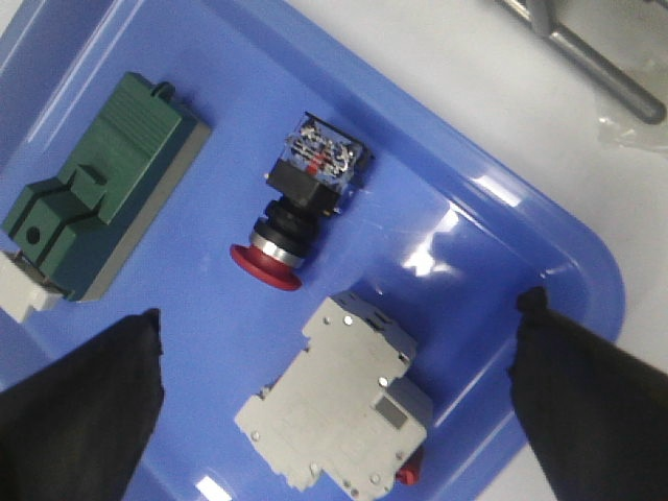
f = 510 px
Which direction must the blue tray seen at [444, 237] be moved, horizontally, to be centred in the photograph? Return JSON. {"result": "left"}
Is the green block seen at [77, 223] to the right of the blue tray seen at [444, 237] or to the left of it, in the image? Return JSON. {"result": "left"}
